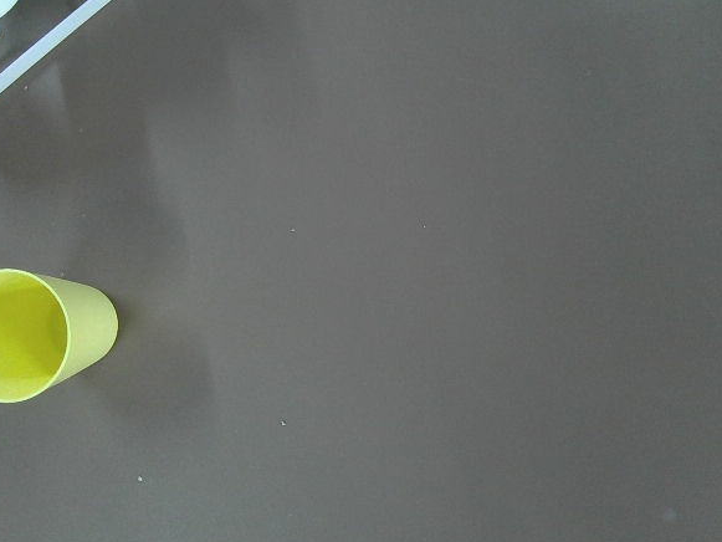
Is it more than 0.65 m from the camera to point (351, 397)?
no
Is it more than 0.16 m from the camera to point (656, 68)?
yes
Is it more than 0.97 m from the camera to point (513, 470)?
no
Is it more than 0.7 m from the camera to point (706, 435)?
no
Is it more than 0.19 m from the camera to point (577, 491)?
yes
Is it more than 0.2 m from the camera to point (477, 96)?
yes
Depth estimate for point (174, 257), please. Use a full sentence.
Point (174, 257) appears at a camera distance of 0.40 m.
